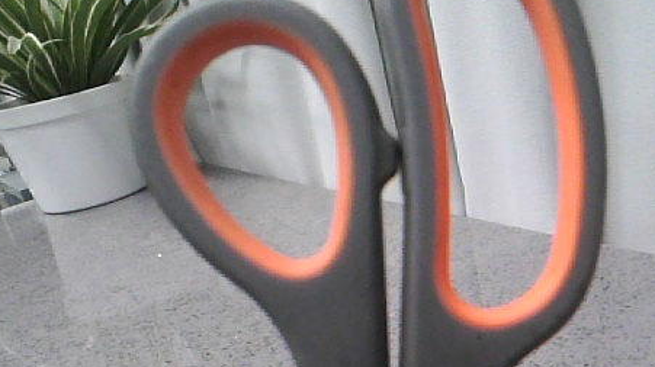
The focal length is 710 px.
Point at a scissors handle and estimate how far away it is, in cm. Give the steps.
Pixel: (461, 345)
Endpoints: (405, 245), (601, 235)
Span in the image = √((601 − 405)² + (245 − 235)²) = 196 px
Actual span ≈ 3.3 cm
Depth = focal length × actual span / span in the image = 710 × 3.3 / 196 = 12.0 cm
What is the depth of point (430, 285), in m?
0.116
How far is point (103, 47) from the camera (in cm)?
82.6
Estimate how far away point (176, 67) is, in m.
0.111
